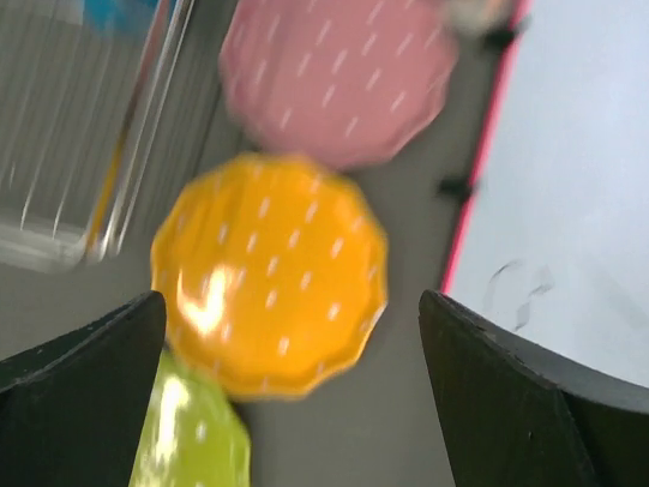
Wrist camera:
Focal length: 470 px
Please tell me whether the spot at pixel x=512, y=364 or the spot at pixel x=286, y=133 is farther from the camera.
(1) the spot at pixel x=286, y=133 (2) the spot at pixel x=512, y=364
1
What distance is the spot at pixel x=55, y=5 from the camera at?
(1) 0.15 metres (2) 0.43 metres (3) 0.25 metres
2
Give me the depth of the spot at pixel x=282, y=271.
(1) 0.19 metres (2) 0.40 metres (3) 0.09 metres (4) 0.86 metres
2
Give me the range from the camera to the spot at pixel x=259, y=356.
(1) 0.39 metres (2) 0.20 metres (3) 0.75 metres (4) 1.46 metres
1
